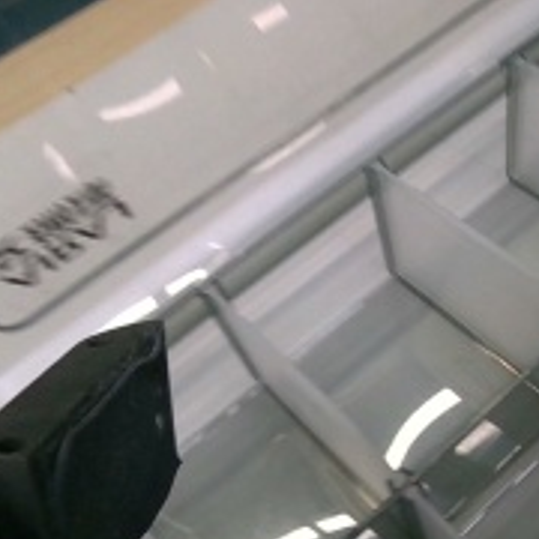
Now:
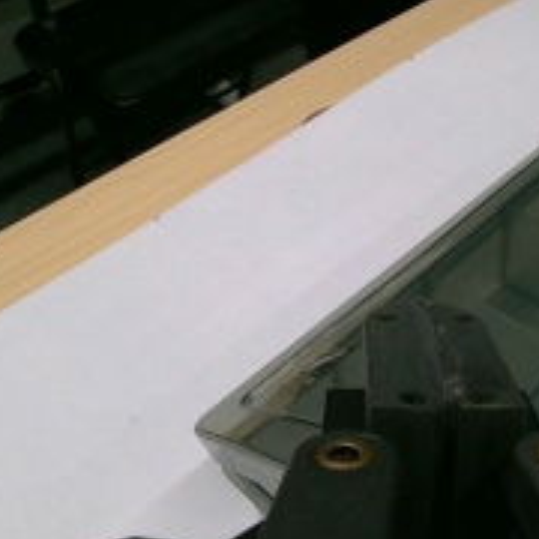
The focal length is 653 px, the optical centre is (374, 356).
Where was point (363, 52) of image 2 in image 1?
out of view
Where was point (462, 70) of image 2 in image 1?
out of view
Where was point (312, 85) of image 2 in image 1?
out of view
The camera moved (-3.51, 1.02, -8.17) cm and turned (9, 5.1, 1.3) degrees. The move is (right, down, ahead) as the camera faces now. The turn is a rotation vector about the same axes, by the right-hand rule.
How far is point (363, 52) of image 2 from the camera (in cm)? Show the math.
Same point in image 1: out of view, so can't triangulate
Estimated depth ≈ 50.1 cm
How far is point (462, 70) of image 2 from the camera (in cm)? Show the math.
Same point in image 1: out of view, so can't triangulate
Estimated depth ≈ 41.8 cm
